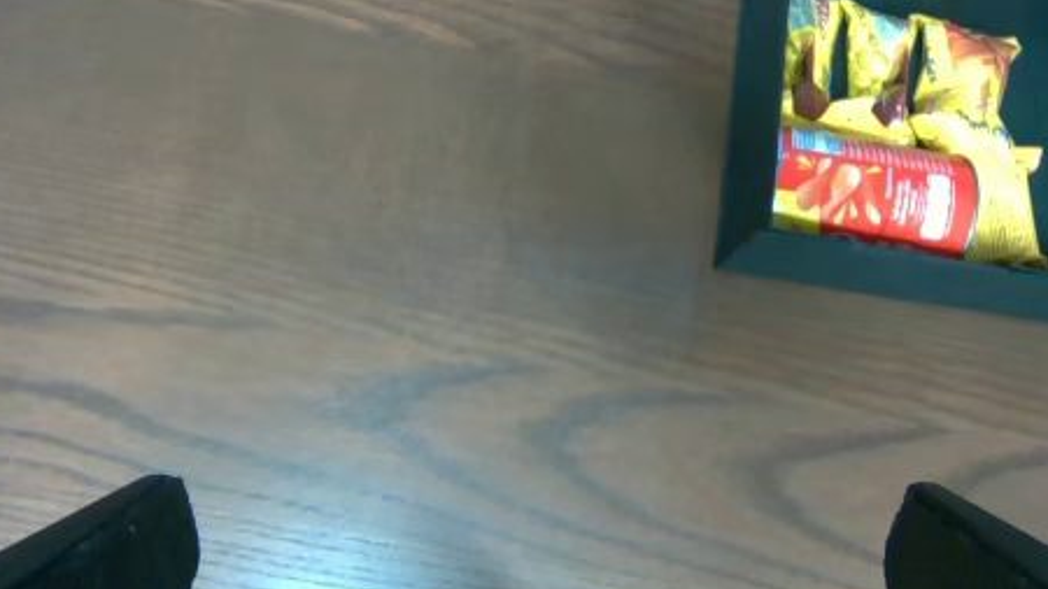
I'm about to grab the can seen at column 886, row 194. How wide is it (m)? A rough figure will do. Answer in JSON. Answer: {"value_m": 0.05}
From the image, estimate how long the can seen at column 886, row 194 really is. [m] A rough figure will do. Answer in JSON. Answer: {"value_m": 0.10}
How far away from the viewer does the can seen at column 886, row 194 sit (m)? A rough figure will do. Answer in JSON. Answer: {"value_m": 0.36}
